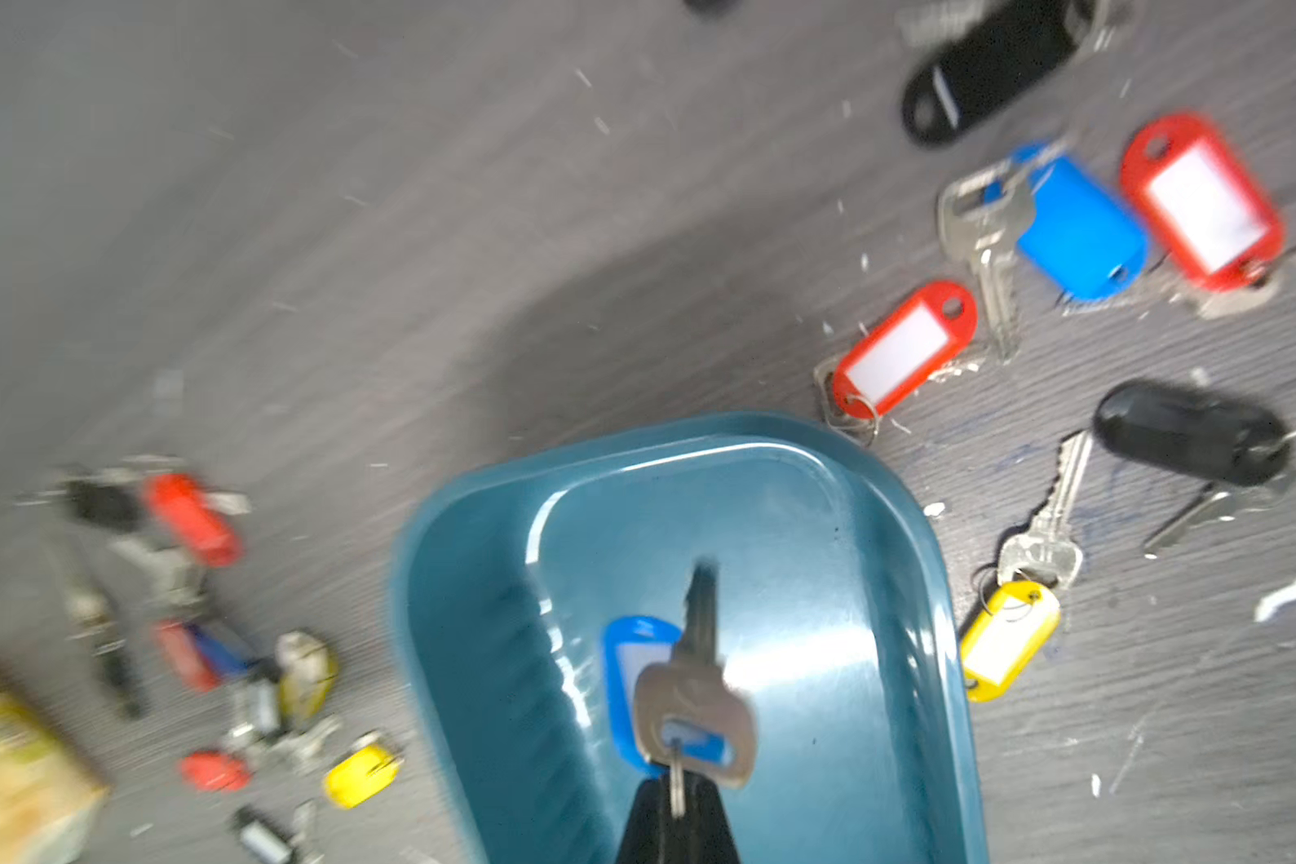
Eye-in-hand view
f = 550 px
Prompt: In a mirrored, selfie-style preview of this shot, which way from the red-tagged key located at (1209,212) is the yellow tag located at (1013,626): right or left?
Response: right

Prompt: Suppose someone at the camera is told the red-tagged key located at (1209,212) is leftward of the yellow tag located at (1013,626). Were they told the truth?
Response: no

